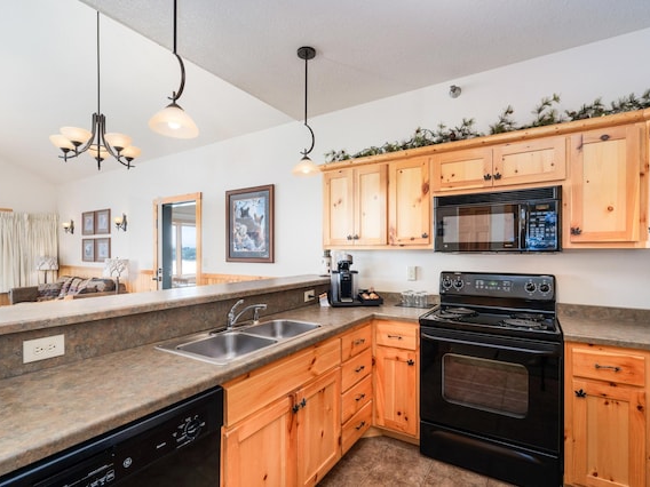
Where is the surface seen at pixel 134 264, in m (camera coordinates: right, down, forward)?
(-3.25, 0.36, 5.75)

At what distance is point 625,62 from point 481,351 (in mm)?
2105

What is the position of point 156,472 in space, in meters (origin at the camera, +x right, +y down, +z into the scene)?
(-0.54, 0.73, 1.07)

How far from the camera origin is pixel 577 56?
7.68 feet

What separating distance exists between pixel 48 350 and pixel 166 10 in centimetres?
184

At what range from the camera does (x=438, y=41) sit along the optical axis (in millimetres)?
2233

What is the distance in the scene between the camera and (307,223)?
3.66m

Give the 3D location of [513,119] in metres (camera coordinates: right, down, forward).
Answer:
(1.42, -0.94, 2.55)

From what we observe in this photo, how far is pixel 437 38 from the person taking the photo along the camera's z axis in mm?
2197

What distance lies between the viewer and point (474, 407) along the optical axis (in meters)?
2.06

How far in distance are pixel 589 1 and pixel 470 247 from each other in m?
1.52

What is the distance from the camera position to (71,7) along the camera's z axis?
3.00m

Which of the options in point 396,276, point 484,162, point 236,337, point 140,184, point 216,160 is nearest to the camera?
point 236,337

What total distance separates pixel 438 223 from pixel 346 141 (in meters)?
1.41

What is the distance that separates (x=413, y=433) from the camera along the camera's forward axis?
232cm

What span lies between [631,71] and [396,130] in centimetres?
159

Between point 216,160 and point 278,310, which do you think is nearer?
point 278,310

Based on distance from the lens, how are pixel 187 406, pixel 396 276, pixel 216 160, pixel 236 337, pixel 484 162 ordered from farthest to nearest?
pixel 216 160
pixel 396 276
pixel 484 162
pixel 236 337
pixel 187 406

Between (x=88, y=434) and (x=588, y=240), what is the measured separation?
2.55m

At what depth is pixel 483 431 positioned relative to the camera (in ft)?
6.67

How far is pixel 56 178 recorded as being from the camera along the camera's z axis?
23.6 feet

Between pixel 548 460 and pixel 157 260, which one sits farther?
pixel 157 260

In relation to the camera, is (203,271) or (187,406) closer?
(187,406)
